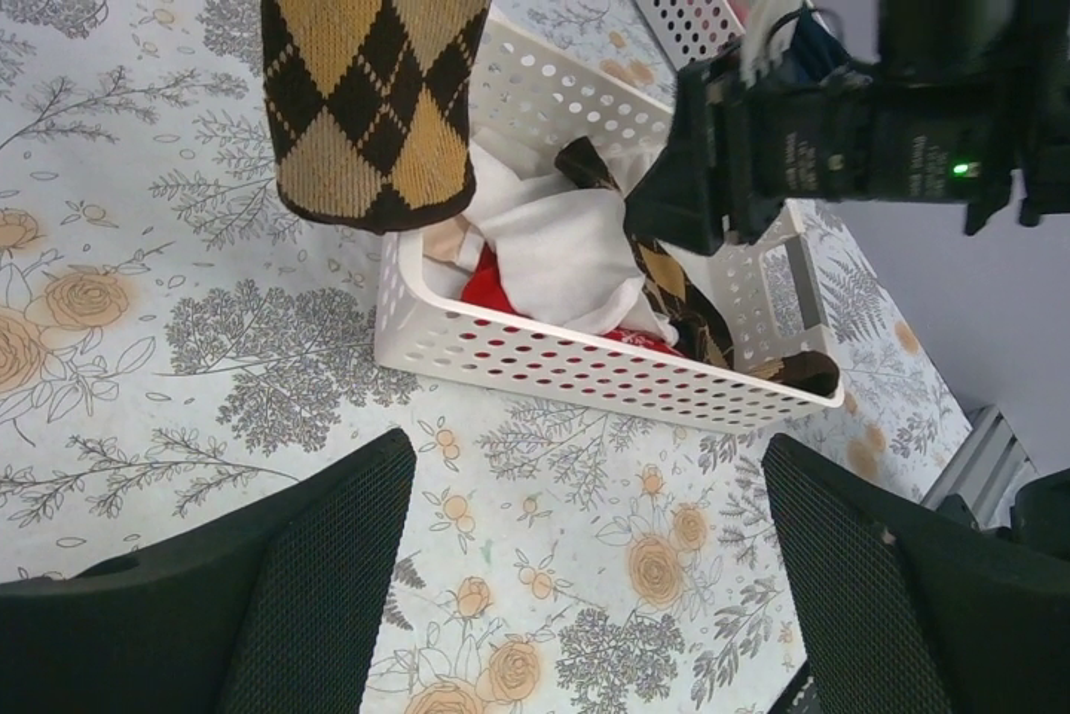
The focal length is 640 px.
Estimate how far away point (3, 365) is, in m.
0.242
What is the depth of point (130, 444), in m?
0.255
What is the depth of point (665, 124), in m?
0.448
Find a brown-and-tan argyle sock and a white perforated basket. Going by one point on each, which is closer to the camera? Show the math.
Brown-and-tan argyle sock: at (367, 58), depth ≈ 19.4 cm
White perforated basket: at (552, 103), depth ≈ 42.4 cm
Comparison: 19.4 < 42.4
Answer: brown-and-tan argyle sock
